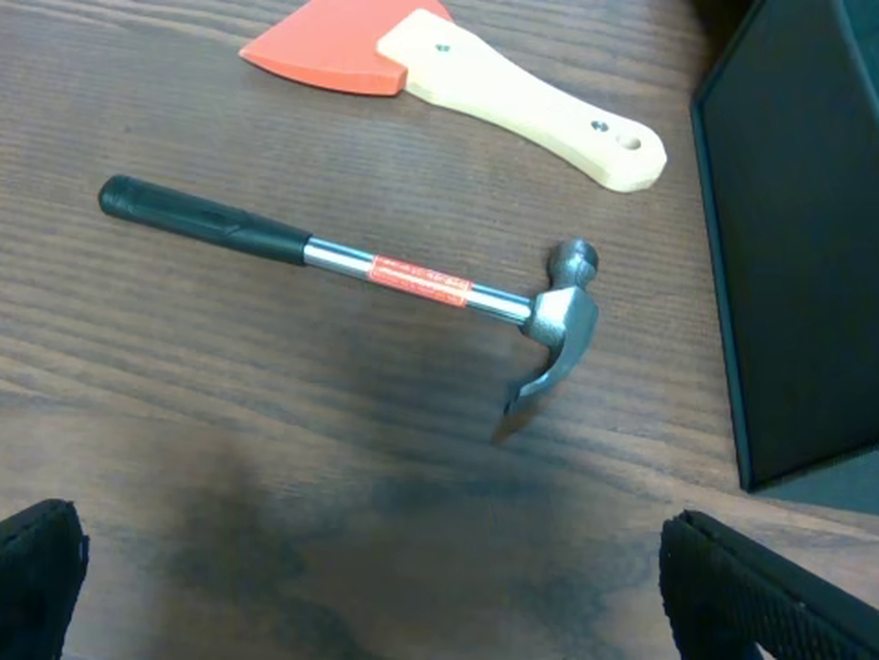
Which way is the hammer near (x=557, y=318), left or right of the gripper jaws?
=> The hammer near (x=557, y=318)? right.
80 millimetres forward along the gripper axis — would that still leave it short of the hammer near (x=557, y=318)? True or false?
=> True
